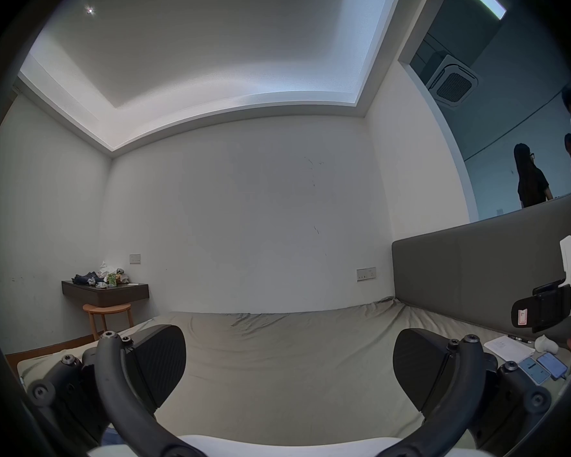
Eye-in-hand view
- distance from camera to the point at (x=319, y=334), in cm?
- 89.3 centimeters
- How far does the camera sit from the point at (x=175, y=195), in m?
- 1.570 meters
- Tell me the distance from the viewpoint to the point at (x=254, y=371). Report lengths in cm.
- 55.7 centimeters
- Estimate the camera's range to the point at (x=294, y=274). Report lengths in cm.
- 142.1 centimeters
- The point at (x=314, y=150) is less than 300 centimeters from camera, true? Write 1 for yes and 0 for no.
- 1
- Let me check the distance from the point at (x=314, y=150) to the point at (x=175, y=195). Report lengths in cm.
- 139.8 centimeters
